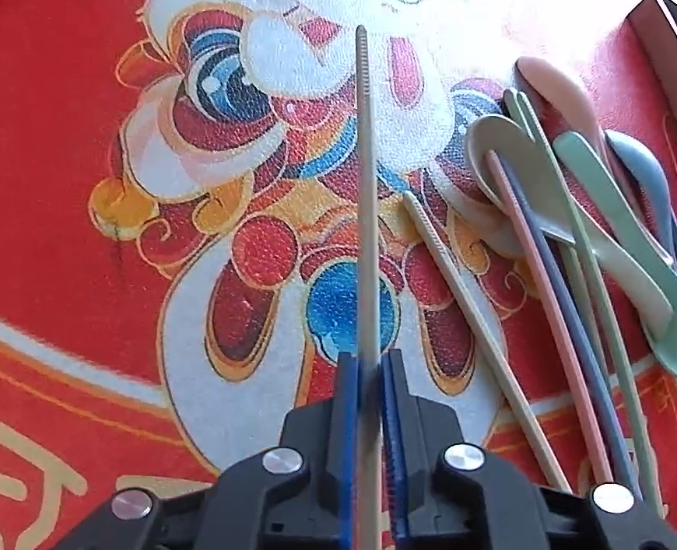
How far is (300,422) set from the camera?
97 mm

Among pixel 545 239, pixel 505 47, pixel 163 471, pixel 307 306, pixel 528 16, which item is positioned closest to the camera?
pixel 163 471

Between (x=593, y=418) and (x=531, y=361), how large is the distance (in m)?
0.04

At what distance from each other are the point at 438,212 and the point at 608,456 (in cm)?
13.5

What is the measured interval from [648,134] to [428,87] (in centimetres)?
18.1

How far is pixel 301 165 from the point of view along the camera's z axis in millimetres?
185

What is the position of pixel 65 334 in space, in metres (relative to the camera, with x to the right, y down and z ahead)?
(-0.091, 0.021, 0.141)

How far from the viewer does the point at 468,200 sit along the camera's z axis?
8.05 inches

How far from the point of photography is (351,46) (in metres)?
0.21

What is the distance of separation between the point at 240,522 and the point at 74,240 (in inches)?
4.99

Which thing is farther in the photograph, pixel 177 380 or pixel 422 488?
pixel 177 380

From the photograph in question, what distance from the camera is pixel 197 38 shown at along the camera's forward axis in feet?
0.62

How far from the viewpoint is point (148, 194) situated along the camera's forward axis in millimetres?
164

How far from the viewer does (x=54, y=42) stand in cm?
16.9

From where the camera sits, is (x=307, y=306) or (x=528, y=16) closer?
(x=307, y=306)

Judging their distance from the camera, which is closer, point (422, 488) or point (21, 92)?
point (422, 488)

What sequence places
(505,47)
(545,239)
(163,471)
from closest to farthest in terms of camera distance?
1. (163,471)
2. (545,239)
3. (505,47)

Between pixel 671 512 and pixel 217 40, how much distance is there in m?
0.33

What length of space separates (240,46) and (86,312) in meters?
0.13

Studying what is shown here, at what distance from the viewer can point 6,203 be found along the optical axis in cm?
14.6

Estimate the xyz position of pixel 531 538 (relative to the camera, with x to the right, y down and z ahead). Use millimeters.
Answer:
(27, 38, 57)

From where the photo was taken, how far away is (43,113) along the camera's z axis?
15.9cm

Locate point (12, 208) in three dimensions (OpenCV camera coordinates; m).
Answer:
(-0.121, -0.023, 0.146)
